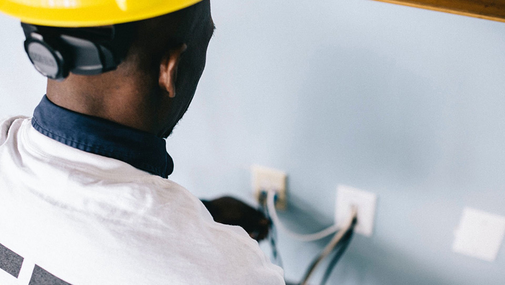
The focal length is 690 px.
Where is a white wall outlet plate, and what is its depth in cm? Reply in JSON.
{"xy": [360, 206], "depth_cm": 168.4}
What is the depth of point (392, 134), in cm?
154.1
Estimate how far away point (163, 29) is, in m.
1.234
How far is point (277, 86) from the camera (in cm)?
160.1
